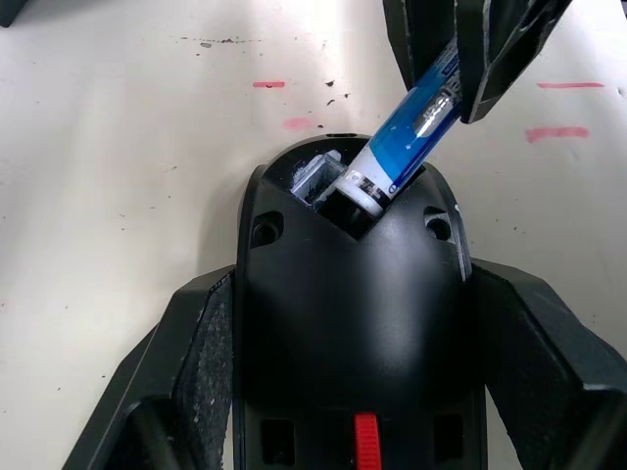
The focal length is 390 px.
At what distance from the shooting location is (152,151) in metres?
0.12

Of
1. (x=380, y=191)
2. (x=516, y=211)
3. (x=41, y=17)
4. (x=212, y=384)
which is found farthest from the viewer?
(x=41, y=17)

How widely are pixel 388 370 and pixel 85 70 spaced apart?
0.14 m

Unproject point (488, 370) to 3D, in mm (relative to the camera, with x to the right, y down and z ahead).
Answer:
(37, 28, 81)

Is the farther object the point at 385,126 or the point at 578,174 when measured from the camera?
the point at 578,174

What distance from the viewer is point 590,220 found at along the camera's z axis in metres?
0.12

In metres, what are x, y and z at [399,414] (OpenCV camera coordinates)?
(0.018, 0.036, 0.078)

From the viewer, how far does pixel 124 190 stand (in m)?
0.12

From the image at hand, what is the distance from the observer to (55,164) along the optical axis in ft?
0.39

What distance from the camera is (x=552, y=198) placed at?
0.385 feet

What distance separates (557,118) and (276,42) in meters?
0.10

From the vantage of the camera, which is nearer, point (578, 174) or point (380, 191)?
point (380, 191)

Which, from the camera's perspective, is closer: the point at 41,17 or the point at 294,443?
the point at 294,443

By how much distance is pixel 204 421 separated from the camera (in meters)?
0.06

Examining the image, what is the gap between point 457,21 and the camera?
2.88 inches

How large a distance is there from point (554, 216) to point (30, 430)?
152 millimetres

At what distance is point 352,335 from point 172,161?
3.10 inches

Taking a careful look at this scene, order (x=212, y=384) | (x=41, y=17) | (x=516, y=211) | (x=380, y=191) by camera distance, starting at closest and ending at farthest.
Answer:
(x=212, y=384) < (x=380, y=191) < (x=516, y=211) < (x=41, y=17)

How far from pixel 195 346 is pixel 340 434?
36mm

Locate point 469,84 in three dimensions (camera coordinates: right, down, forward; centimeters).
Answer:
(3.3, -3.2, 8.1)

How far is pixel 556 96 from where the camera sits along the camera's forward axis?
0.433 feet

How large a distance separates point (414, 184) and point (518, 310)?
0.130ft

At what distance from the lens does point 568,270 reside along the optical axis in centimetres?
10.9
